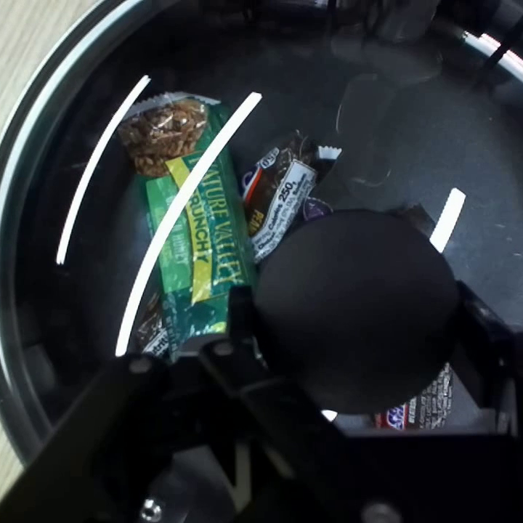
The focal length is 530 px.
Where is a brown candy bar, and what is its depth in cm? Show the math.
Pixel: (285, 192)
Endpoints: (249, 172), (301, 207)
Size in pixels = sqrt((301 - 249)^2 + (207 - 172)^2) = 63 px
Actual size: about 3.0 cm
Distance from the camera = focal length * actual size / size in pixels = 530 * 3.0 / 63 = 25.2 cm
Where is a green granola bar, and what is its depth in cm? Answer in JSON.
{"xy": [209, 232], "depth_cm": 22.3}
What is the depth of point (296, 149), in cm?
25.6
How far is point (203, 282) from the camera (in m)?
0.219
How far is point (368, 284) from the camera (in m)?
0.145
